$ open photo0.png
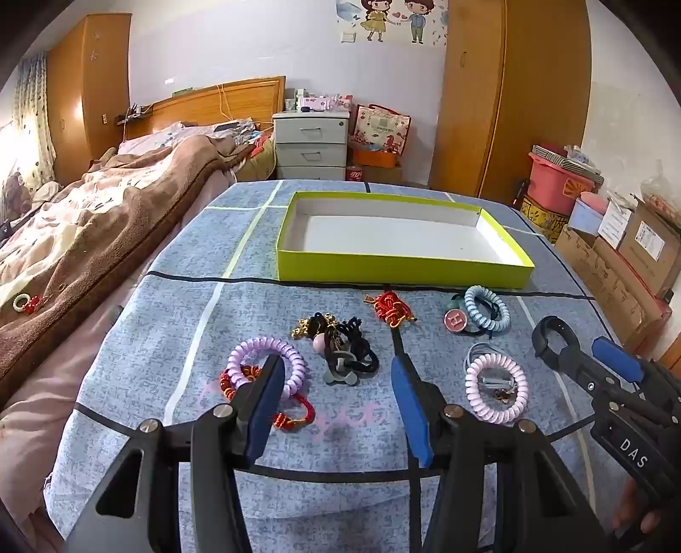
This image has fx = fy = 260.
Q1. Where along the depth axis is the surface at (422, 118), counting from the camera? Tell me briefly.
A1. Depth: 1.422 m.

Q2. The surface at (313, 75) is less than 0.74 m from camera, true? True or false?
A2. False.

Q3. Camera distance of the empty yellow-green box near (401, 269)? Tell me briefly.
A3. Roughly 0.227 m.

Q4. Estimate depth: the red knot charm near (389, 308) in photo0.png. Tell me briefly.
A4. About 0.201 m from the camera.

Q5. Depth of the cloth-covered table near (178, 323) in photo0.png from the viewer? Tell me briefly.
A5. I'd estimate 0.189 m.

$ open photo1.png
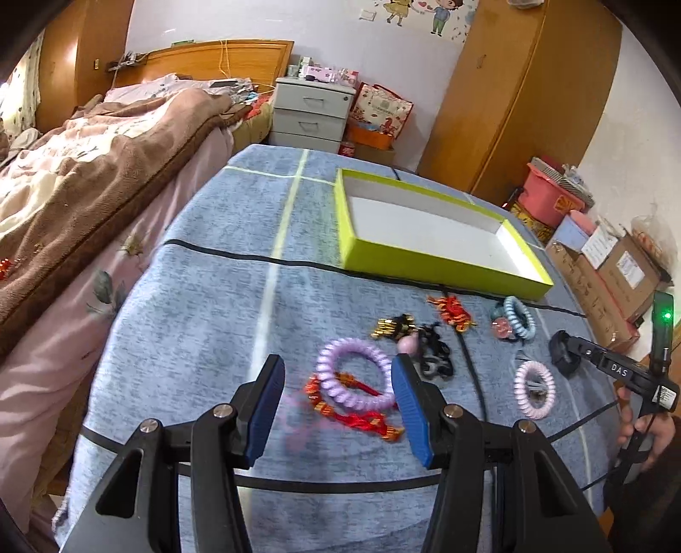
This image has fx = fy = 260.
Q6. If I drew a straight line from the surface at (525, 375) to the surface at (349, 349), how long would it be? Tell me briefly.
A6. Best guess: 0.157 m.

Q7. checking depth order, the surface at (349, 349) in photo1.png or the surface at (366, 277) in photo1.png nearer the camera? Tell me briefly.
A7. The surface at (349, 349) in photo1.png is the nearer one.

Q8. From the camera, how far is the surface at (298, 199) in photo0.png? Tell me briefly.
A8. I'd say 0.328 m.

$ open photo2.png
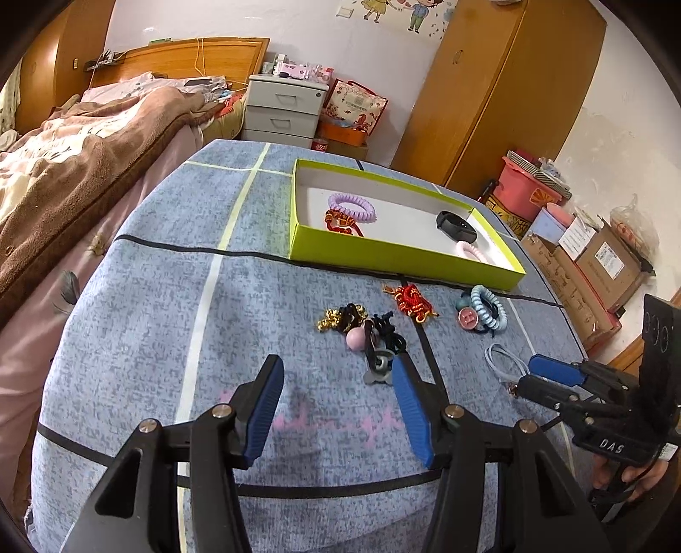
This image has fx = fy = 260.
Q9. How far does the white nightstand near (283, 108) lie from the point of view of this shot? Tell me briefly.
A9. It's about 1.032 m away.

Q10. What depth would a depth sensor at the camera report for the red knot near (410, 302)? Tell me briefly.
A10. Somewhere near 0.194 m.

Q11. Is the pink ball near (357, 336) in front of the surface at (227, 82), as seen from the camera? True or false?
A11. True.

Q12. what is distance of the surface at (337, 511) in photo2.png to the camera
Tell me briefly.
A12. Around 0.094 m.

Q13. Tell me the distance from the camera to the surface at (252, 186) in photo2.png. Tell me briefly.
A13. It's 0.265 m away.

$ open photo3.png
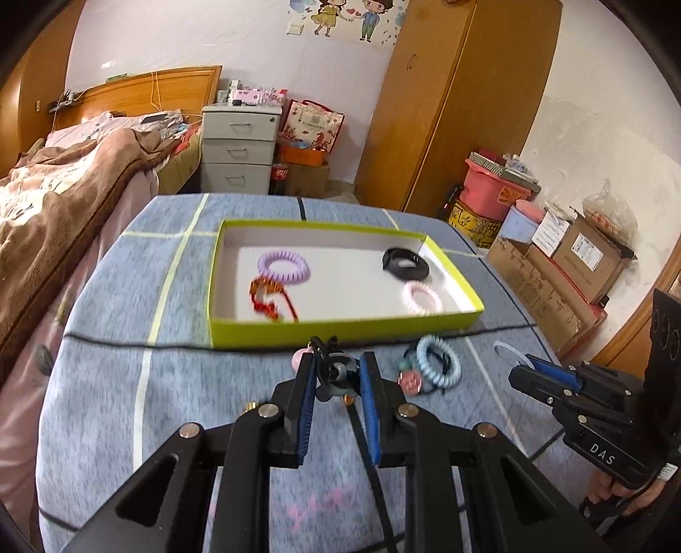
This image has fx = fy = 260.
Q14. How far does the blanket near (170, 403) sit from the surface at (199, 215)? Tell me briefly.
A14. I'd say 0.263 m.

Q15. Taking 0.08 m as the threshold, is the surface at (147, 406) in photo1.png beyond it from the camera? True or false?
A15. True.

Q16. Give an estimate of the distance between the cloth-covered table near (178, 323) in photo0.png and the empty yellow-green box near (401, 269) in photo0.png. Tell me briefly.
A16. Approximately 0.198 m.

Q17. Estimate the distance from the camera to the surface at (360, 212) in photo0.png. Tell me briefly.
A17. Roughly 0.341 m from the viewpoint.

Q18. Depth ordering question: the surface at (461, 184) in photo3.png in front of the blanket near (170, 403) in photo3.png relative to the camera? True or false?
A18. False.

